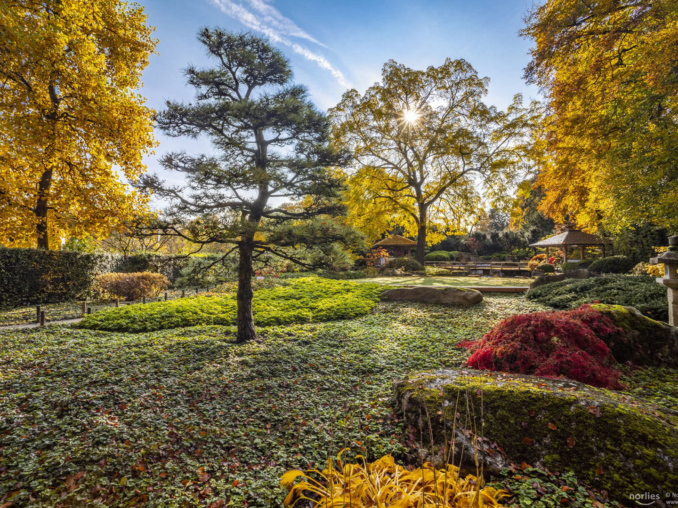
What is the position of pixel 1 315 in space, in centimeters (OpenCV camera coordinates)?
(-961, 174, 765)

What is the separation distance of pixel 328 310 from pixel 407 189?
13359 millimetres

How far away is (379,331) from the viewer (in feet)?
22.2

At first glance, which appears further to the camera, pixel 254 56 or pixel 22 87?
pixel 22 87

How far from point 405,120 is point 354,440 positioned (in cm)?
1903

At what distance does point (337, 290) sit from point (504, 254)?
23383 millimetres

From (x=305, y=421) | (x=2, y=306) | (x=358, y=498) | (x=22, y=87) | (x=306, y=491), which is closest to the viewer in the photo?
(x=358, y=498)

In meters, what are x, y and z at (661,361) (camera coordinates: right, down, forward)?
(4.91, 1.65, 4.57)

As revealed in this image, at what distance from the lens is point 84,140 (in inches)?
300

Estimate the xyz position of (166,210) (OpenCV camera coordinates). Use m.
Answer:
(-3.03, -0.77, 4.83)

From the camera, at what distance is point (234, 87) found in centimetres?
540

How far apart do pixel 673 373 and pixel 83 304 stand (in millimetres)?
12653

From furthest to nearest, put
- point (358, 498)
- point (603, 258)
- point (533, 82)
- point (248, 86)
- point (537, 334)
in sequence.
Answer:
point (603, 258) → point (533, 82) → point (248, 86) → point (537, 334) → point (358, 498)

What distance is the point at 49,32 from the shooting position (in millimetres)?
5887

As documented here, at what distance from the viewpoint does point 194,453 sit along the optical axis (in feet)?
8.48

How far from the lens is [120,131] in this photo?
777 cm

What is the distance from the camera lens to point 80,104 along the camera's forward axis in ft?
23.9

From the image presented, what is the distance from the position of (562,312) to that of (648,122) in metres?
5.29

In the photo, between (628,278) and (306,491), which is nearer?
(306,491)

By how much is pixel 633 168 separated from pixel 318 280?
11.1 m

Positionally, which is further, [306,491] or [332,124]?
[332,124]

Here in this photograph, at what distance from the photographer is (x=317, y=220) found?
5.21 m

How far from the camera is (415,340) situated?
6010mm
